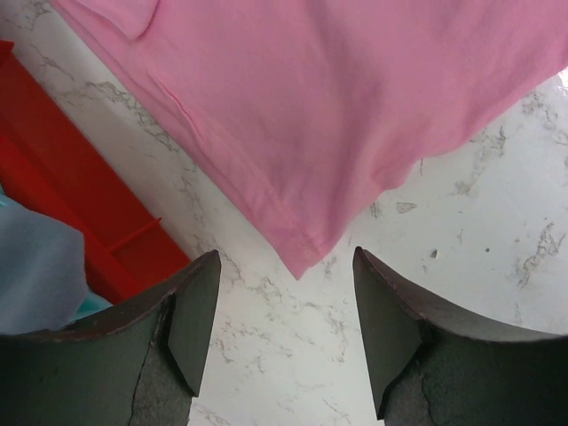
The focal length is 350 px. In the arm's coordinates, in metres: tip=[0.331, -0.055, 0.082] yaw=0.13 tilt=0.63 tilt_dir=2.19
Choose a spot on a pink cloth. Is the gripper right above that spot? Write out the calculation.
Pink cloth: pixel (308, 104)
Going straight down, the gripper lands at: (322, 210)
Gap right in the picture ~ -0.009 m
Gap up in the picture ~ 0.061 m
Picture right, in the arm's axes = (cos(yaw), sin(yaw)) = (cos(0.13), sin(0.13)) = (0.992, 0.130)
Picture up, in the arm's axes = (-sin(yaw), cos(yaw)) = (-0.130, 0.992)
Move = gap right * picture right + gap up * picture up = -0.009 * (0.992, 0.130) + 0.061 * (-0.130, 0.992) = (-0.017, 0.059) m
New position = tip + move = (0.331, -0.055) + (-0.017, 0.059) = (0.314, 0.004) m
Length of the move = sqrt((-0.017)**2 + 0.059**2) = 0.061 m
Lined up (within 0.02 m)? 0.061 >= 0.02, so no
